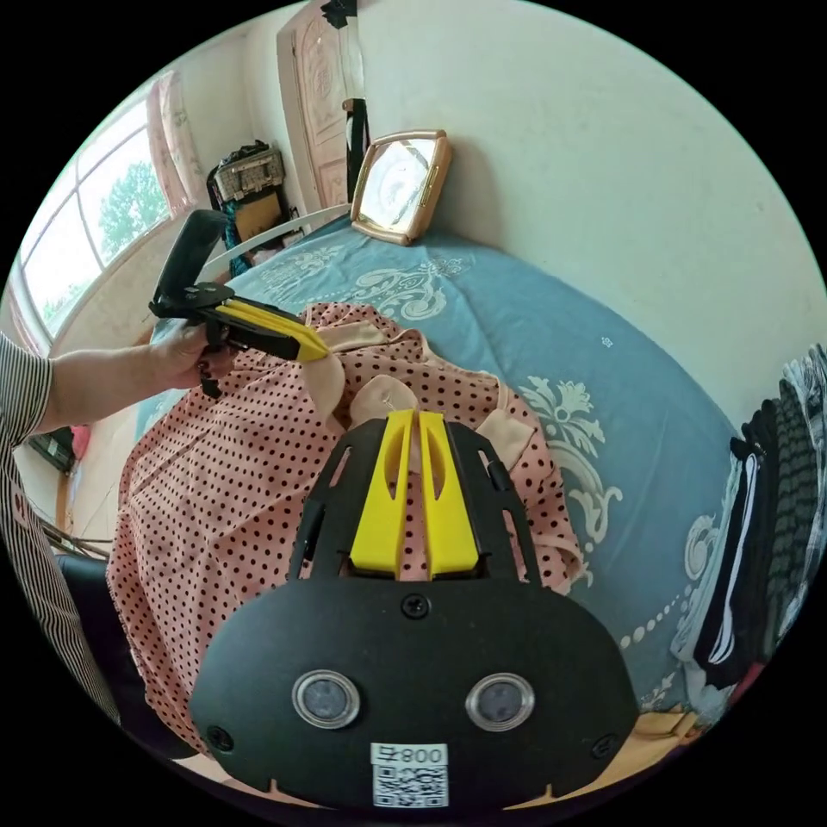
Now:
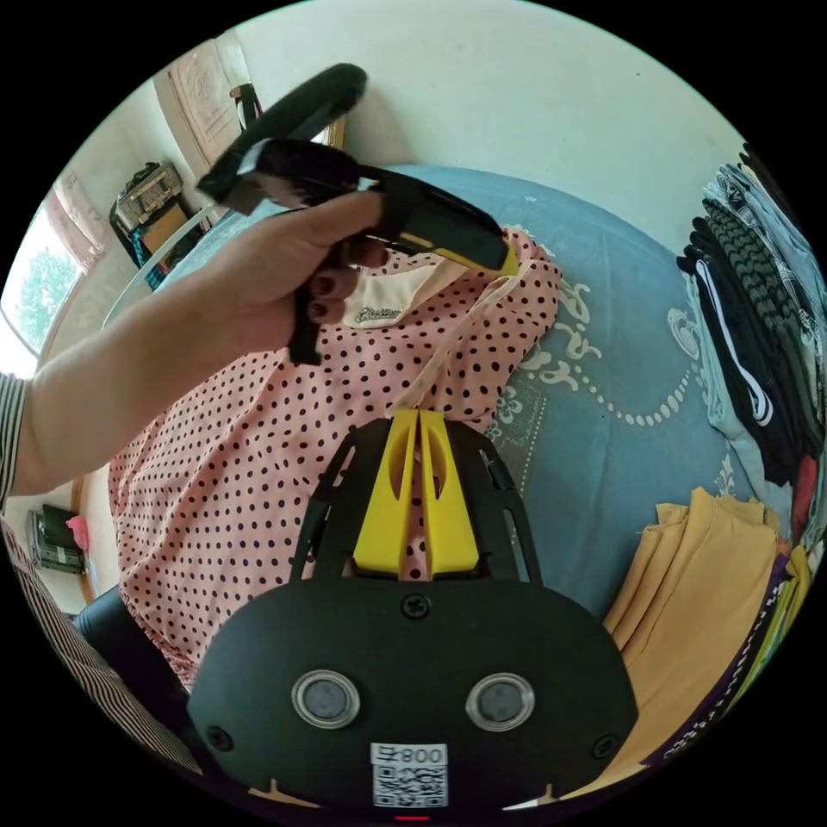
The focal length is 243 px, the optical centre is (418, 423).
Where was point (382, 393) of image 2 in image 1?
hidden
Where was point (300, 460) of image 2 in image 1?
hidden
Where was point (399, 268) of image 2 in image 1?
hidden
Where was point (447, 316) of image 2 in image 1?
hidden
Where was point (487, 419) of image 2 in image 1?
hidden
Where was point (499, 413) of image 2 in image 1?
hidden
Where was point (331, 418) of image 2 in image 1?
hidden
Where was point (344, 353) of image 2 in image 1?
hidden
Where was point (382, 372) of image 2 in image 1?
hidden
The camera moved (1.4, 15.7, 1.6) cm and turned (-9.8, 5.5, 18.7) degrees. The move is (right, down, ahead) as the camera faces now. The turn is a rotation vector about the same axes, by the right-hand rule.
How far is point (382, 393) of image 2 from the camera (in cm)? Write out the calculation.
In image 1: hidden, so can't triangulate
Estimated depth ≈ 23.2 cm
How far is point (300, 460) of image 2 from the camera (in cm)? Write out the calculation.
In image 1: hidden, so can't triangulate
Estimated depth ≈ 21.9 cm
